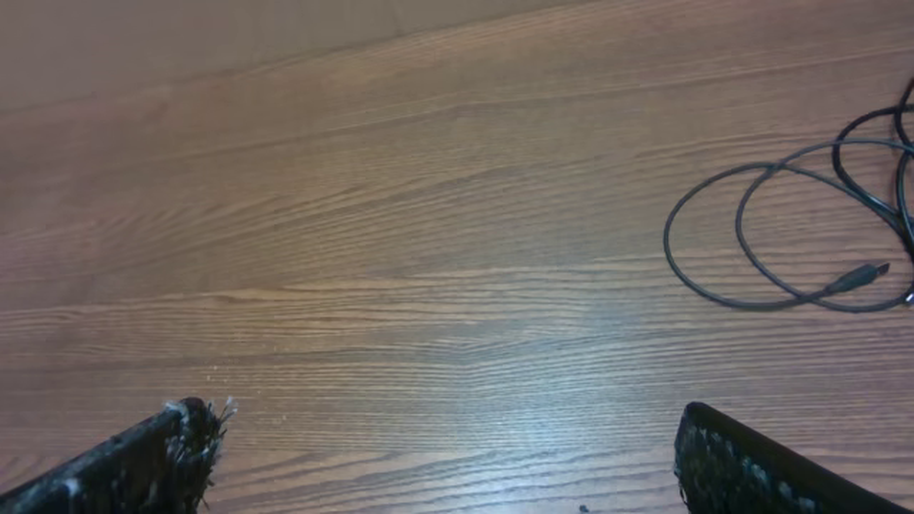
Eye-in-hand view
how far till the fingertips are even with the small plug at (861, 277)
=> 0.258 m
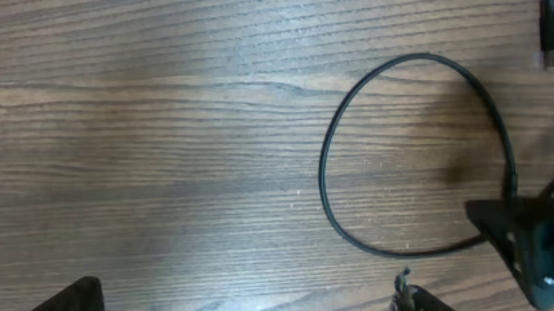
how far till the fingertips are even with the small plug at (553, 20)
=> 0.255 m
